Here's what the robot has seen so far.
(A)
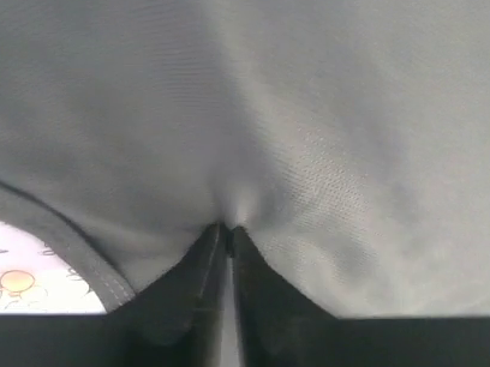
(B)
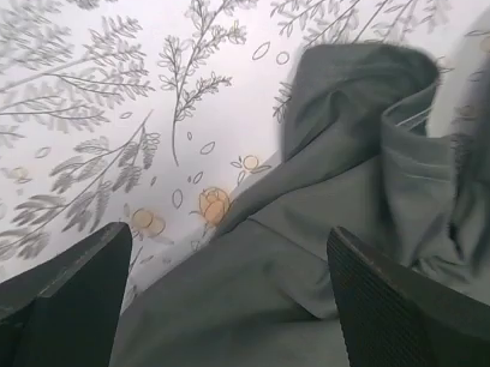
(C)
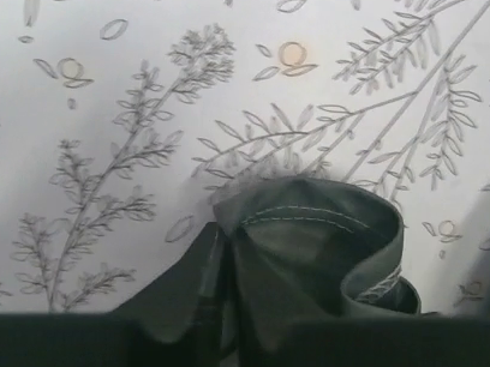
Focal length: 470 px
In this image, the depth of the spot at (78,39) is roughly 5.1 inches.
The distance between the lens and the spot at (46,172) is 5.4 inches.
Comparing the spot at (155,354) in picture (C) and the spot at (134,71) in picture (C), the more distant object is the spot at (134,71) in picture (C).
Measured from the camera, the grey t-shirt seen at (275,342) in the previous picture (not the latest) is 10.3 inches away.
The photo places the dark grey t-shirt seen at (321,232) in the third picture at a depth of 6.0 inches.
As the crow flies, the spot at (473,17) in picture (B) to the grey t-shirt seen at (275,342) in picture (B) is 7.9 inches.
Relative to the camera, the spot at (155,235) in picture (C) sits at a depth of 5.8 inches.
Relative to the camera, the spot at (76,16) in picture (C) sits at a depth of 5.0 inches.
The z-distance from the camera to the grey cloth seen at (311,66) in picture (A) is 4.9 inches.
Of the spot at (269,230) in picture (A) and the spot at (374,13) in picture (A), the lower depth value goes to the spot at (374,13) in picture (A).
